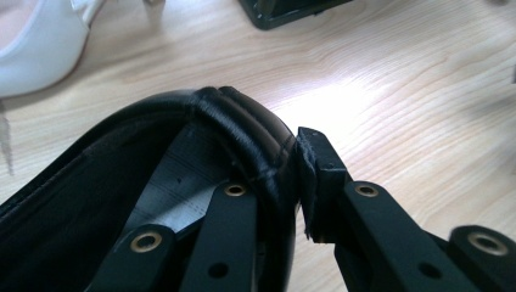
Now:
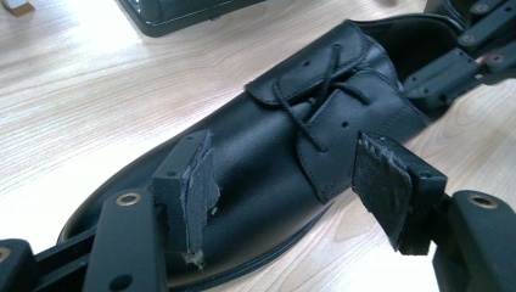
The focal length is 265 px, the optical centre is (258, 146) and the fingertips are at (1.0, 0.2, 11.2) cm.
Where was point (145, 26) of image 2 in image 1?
[257, 19]
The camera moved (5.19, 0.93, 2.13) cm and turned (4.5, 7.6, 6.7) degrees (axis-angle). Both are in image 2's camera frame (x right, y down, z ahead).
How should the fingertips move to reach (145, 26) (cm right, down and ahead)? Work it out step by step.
Same point in image 1: (257, 19)
Lens distortion: small
Corrected for the turn = (257, 19) rotated by (-4.5, -7.6, -6.7) degrees = (209, 45)
Parallax in x = 209 - 145 = 64 px
Pixels from centre = 209 - 258 = -49 px
Depth = (focal length * move right - pixels from centre * move ahead) / parallax = (265 * 5.19 - (-49) * 2.13) / 64 = (1375.35 - (-104.37)) / 64 = 1479.72 / 64 = 23.1 cm
Right of the camera = (x - centre x) * depth / focal length = (145 - 258) * 23.1 / 265 = -9.9 cm
Down from the camera = (y - centre y) * depth / focal length = (26 - 146) * 23.1 / 265 = -10.5 cm
Offset = (right, down, depth) - fingertips = (-9.9, -10.5, 23.1) - (1.0, 0.2, 11.2) = (-10.9, -10.7, 11.9) cm
Between the fingers? no
